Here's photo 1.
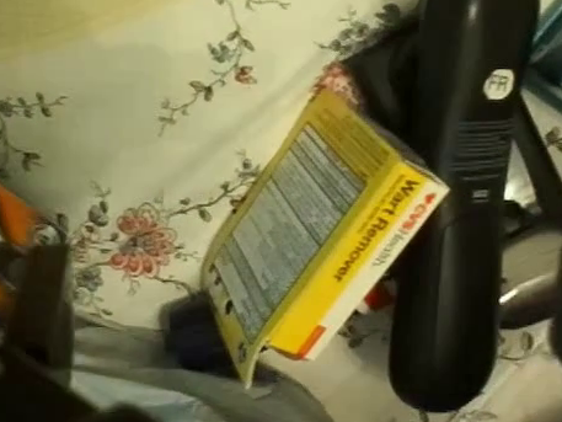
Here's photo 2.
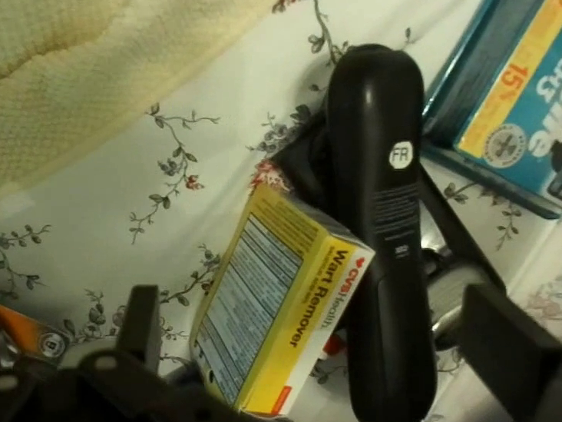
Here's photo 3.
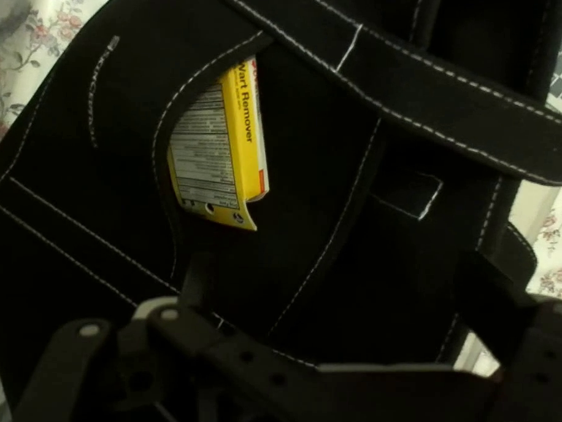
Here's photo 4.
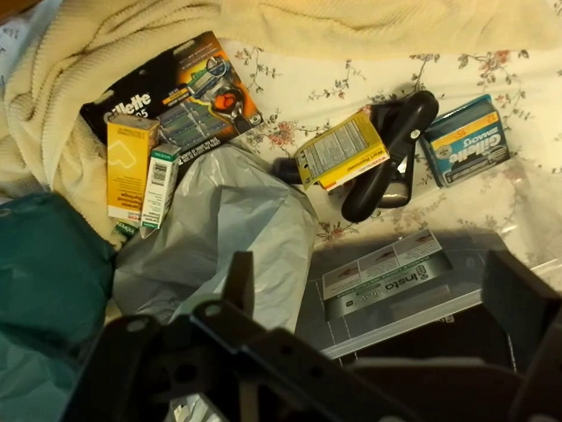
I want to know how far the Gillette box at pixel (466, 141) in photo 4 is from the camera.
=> 54.6 centimeters
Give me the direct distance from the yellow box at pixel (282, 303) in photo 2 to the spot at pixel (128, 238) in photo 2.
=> 10.0 centimeters
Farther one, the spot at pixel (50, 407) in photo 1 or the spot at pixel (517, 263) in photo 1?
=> the spot at pixel (517, 263) in photo 1
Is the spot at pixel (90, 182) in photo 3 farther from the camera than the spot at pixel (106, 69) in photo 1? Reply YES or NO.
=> NO
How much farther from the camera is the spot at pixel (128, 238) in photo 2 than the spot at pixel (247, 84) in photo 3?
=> 4.9 centimeters
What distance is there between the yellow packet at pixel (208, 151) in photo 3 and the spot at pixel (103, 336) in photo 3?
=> 18.0 centimeters
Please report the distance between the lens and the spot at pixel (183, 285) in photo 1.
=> 43.7 centimeters
